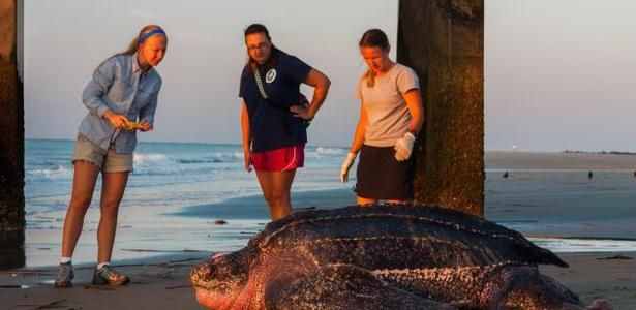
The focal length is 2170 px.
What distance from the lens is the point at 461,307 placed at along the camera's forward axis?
30.0 ft

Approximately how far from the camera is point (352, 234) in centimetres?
920

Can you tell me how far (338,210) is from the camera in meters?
9.48

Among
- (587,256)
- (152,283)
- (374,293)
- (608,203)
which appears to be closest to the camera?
(374,293)

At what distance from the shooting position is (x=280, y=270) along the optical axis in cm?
920

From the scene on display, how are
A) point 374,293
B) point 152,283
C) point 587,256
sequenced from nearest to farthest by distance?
point 374,293 → point 152,283 → point 587,256

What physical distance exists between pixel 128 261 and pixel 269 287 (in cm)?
969

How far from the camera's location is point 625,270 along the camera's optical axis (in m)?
16.0

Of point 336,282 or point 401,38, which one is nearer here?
point 336,282

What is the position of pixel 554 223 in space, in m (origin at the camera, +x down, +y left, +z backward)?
(0.92, -3.15, -28.87)

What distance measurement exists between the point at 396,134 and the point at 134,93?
1.86 metres

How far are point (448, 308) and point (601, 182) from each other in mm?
46349

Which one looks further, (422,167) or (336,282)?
(422,167)

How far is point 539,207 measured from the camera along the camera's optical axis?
35.4 m

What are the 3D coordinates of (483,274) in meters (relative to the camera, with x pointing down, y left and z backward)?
(0.51, -0.71, -9.25)

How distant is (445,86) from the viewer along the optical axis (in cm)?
1909

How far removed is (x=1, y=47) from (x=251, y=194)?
21154mm

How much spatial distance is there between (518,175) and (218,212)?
34880 millimetres

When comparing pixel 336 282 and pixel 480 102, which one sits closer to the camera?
pixel 336 282

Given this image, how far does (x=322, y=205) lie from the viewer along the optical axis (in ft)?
121

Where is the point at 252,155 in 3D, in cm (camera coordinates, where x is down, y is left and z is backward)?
(0, 49, -1642)

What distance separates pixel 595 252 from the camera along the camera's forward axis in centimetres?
1931

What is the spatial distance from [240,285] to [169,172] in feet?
201
